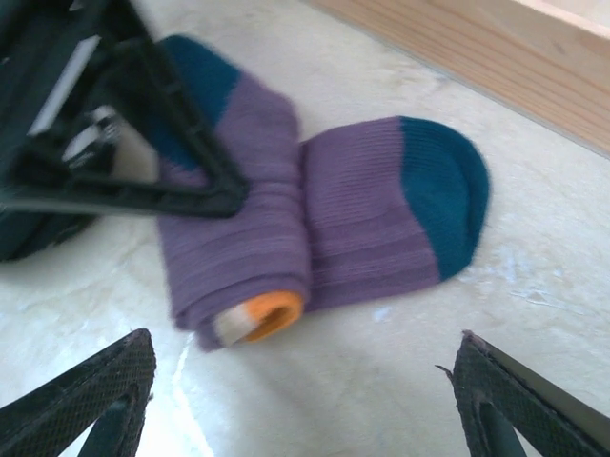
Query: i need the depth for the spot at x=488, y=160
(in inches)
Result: Maybe 6.9 in.
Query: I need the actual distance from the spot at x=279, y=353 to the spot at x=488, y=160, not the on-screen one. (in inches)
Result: It's about 5.0 in.
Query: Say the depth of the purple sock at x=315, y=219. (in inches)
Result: The purple sock at x=315, y=219 sits about 6.0 in away.
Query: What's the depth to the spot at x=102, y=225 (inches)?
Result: The depth is 6.9 in.
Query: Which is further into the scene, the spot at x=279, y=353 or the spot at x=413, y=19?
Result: Probably the spot at x=413, y=19.
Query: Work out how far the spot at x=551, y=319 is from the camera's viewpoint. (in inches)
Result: That's 5.8 in.
